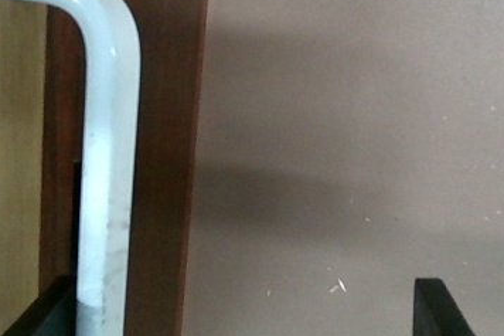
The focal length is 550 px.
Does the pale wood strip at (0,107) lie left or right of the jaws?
left
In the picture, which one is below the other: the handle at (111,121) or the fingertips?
the fingertips
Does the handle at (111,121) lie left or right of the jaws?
left
